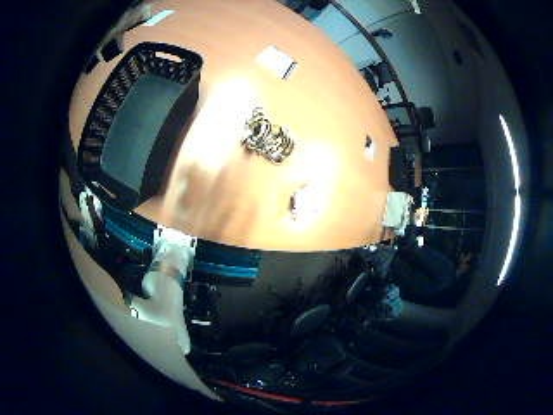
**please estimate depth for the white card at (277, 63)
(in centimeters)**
43.7 cm, roughly.

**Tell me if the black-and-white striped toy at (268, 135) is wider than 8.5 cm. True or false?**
True.

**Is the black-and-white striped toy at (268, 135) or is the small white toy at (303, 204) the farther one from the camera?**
Looks like the small white toy.

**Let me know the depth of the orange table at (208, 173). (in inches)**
About 12.6 in.

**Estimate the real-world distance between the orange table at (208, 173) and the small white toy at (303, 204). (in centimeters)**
~30.6 cm

